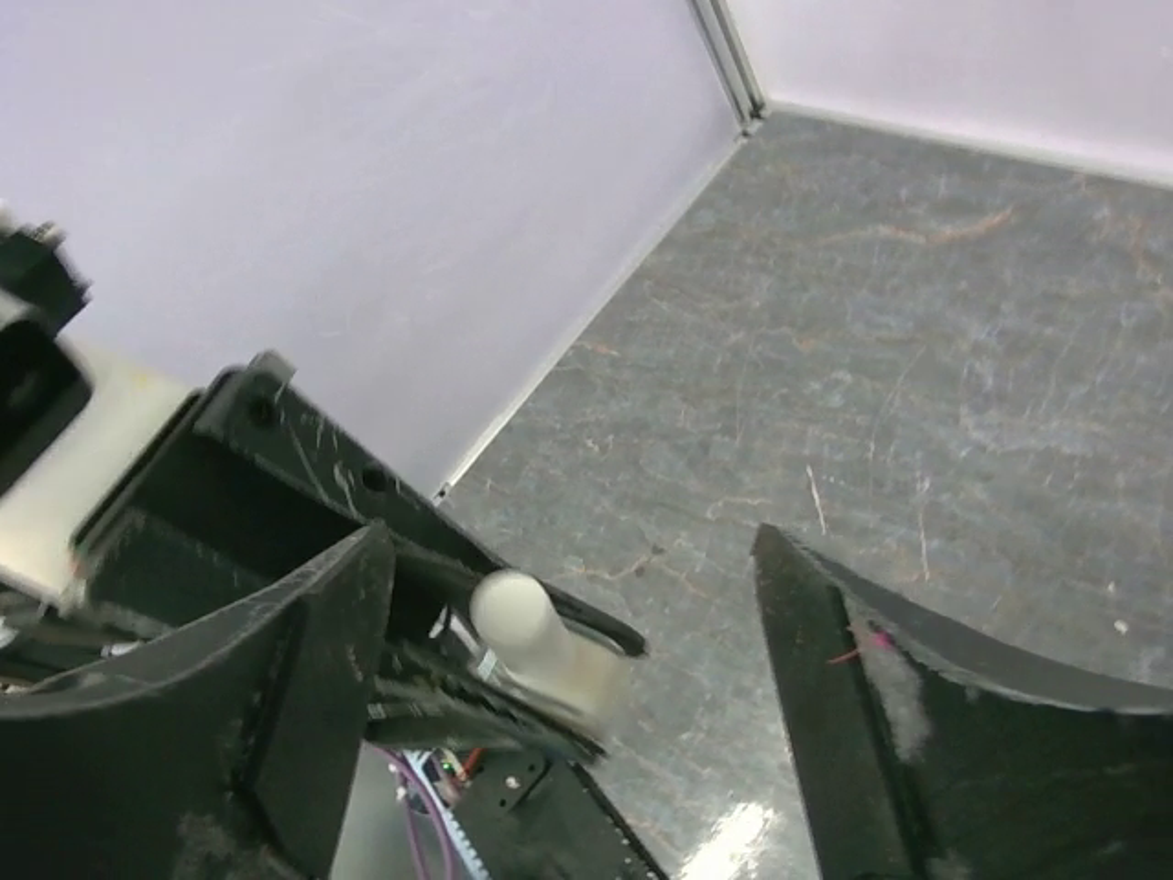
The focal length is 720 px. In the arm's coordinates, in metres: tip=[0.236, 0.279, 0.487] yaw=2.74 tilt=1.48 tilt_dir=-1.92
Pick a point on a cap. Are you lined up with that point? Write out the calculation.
Cap: pixel (523, 627)
Where the gripper would land, going straight down: (919, 804)
Offset right in the picture ≈ -0.014 m
Offset up in the picture ≈ -0.015 m (measured parallel to the ground, though from here the point appears above the landing spot)
Picture right, in the arm's axes = (cos(yaw), sin(yaw)) = (cos(2.74), sin(2.74)) = (-0.920, 0.391)
Picture up, in the arm's axes = (-sin(yaw), cos(yaw)) = (-0.391, -0.920)
Move = offset right × picture right + offset up × picture up = -0.014 × (-0.920, 0.391) + (-0.015) × (-0.391, -0.920) = (0.019, 0.008) m
Target = tip + move = (0.236, 0.279) + (0.019, 0.008) = (0.255, 0.287) m
Length of the move = √(0.019² + 0.008²) = 0.021 m
Lined up (within 0.02 m)? 0.021 ≥ 0.02, so no
